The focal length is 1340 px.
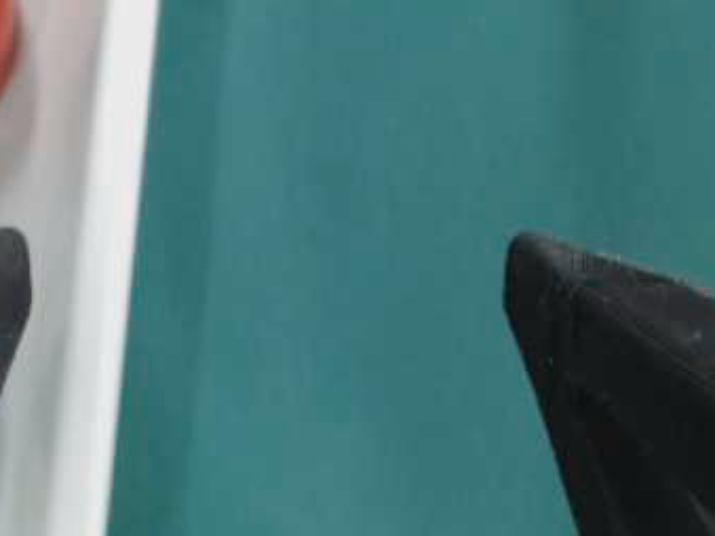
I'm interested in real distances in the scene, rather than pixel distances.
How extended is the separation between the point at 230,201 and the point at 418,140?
0.044 m

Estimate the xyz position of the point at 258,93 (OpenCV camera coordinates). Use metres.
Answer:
(-0.022, -0.039, 0.299)

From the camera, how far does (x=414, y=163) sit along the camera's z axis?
0.979ft

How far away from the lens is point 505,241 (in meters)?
0.296

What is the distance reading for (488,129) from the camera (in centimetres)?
30.2

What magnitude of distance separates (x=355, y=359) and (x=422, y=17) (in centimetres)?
8.1

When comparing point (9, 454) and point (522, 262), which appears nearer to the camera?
point (522, 262)

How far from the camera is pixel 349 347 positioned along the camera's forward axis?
286 millimetres

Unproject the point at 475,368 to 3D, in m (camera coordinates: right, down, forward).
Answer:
(0.025, 0.021, 0.288)

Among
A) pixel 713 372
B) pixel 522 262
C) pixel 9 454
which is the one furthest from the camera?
pixel 9 454

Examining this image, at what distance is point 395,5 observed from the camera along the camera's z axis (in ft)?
1.011

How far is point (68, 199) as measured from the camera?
285 mm

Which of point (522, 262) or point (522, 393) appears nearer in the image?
point (522, 262)

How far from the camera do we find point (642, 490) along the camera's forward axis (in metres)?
0.139

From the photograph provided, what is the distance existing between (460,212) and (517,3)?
0.053 metres

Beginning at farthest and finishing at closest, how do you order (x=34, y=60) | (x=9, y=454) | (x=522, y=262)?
(x=34, y=60) → (x=9, y=454) → (x=522, y=262)

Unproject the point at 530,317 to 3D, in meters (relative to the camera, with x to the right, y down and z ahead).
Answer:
(0.020, 0.006, 0.162)

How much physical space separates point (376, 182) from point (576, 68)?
0.054 metres

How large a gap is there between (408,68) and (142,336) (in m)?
0.085

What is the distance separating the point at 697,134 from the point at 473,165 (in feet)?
0.168

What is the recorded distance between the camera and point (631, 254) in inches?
11.74

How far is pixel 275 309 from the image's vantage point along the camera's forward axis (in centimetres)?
28.6

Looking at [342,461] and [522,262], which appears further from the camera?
[342,461]
